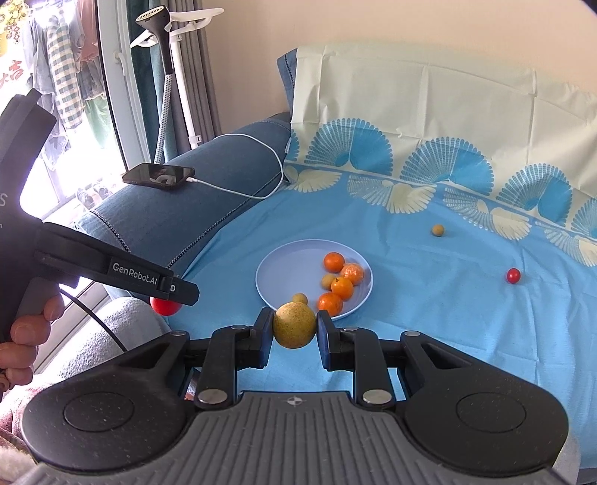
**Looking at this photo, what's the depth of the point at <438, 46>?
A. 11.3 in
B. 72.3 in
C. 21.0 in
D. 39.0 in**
C

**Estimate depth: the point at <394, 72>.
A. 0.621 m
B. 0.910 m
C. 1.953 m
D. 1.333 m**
A

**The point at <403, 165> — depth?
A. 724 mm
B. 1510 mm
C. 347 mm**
A

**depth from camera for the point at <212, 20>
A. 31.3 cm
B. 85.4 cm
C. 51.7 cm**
B

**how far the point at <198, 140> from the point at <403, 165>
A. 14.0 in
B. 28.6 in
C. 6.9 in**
B

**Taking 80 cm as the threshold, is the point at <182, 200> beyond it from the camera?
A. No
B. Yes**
A

